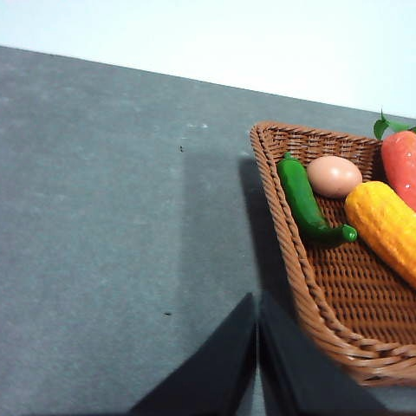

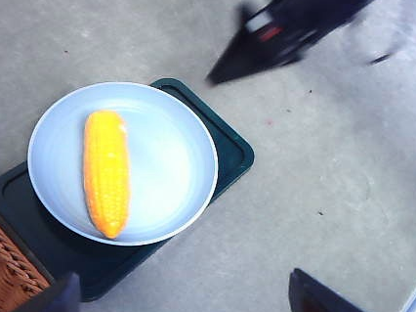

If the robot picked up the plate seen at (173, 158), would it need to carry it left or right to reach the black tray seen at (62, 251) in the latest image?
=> left
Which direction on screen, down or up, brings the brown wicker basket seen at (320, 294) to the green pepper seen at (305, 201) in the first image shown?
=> up
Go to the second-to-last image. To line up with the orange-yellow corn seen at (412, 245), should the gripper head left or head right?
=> right
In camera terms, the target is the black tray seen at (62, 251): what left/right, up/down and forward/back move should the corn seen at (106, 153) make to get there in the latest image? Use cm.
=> 3.9 left / 9.7 down / 1.5 back
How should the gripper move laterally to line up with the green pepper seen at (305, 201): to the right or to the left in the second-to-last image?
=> right
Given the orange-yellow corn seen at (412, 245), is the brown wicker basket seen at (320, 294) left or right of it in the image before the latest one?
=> left
